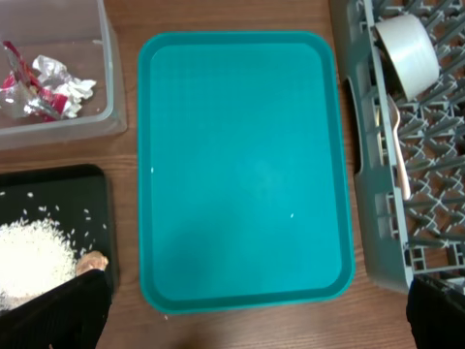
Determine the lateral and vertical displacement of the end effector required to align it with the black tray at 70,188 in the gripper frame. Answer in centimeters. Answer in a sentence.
The gripper should go 27.0 cm to the left and 14.1 cm down.
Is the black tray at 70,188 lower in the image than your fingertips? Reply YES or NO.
NO.
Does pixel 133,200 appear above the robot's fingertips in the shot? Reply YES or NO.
YES.
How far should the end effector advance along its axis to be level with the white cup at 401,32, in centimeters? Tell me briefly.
Still 35.8 cm.
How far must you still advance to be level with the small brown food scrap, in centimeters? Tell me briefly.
25.4 cm in the pointing direction.
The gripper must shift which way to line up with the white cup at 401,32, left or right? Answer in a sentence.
I'm going with right.
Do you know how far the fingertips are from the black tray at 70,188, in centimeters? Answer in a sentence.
That's about 44.2 cm.
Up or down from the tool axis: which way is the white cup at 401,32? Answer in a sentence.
In the tool frame, pointing straight at the white cup at 401,32 requires the gripper to move up.
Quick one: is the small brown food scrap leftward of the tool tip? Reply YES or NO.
YES.
